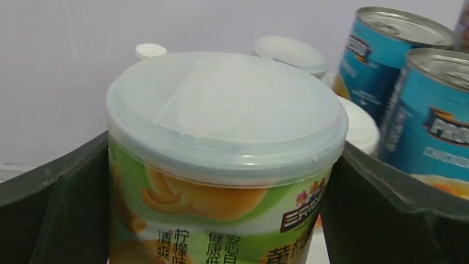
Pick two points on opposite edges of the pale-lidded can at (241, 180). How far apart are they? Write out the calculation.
Actual size: about 6.0 cm
Edges: (111, 180), (327, 180)
Apparent size = 327 - 111 = 216 px
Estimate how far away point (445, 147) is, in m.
0.211
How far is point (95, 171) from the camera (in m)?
0.111
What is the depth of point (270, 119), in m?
0.098
